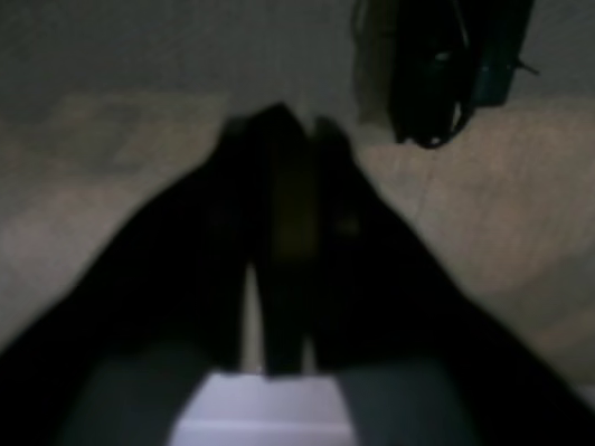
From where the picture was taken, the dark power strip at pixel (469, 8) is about 57 centimeters away.
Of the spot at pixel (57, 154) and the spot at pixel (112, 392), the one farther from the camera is the spot at pixel (57, 154).
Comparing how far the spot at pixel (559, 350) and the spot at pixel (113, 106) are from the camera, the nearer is the spot at pixel (113, 106).
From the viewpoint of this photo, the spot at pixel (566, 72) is 68 centimeters away.
